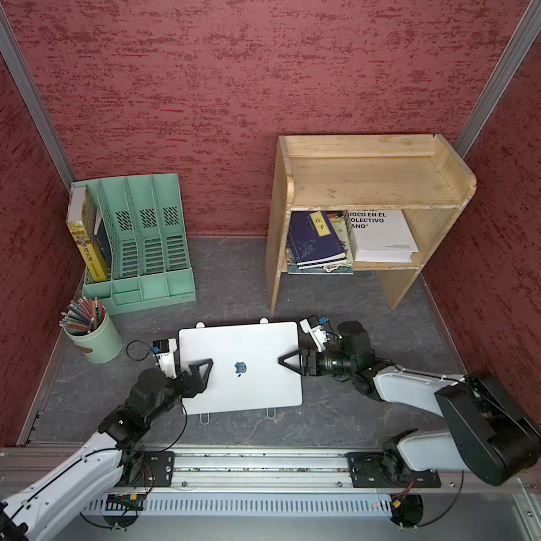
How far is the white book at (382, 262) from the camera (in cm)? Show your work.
Opposite edges: (355, 262), (410, 262)
Physical span ≈ 15.1 cm
Span in the image = 410 − 355 = 55 px
Focal length ≈ 330 px
Depth = focal length × physical span / span in the image = 330 × 15.1 / 55 = 90.6 cm
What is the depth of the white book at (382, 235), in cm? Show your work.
Opposite edges: (350, 235), (414, 235)
Physical span ≈ 17.4 cm
Span in the image = 414 − 350 = 64 px
Depth = focal length × physical span / span in the image = 330 × 17.4 / 64 = 89.7 cm
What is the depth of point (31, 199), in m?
0.878
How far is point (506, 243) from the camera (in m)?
0.826
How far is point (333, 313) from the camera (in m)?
1.033
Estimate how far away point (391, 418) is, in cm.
83.8
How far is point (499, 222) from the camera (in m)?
0.848
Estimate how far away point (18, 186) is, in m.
0.833
